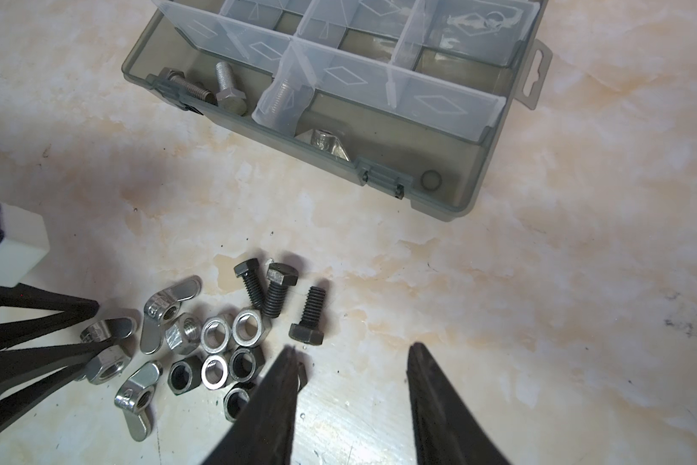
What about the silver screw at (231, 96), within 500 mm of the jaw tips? Yes
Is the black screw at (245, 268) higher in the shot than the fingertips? Yes
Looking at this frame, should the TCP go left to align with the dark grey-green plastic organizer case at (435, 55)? No
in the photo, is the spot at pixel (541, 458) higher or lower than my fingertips Lower
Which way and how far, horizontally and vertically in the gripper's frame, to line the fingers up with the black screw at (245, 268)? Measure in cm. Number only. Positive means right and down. [-7.7, 5.2]
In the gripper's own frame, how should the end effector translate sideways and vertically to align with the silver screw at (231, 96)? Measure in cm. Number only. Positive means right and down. [-9.9, -4.9]
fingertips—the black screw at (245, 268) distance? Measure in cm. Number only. 14.0
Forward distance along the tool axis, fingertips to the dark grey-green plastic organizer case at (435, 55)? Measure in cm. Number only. 20.1
